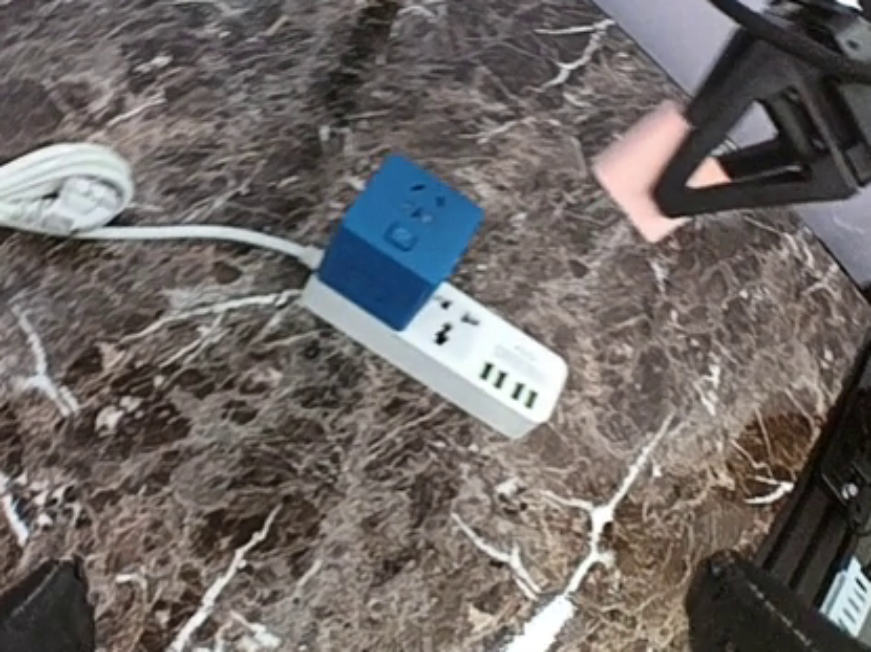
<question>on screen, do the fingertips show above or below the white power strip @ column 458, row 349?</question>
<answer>below</answer>
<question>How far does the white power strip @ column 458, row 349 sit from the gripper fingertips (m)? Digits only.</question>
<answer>0.311</answer>
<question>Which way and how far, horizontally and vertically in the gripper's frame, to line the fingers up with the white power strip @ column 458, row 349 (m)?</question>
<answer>0.038 right / 0.139 down</answer>
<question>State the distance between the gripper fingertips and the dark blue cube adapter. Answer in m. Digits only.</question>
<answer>0.267</answer>
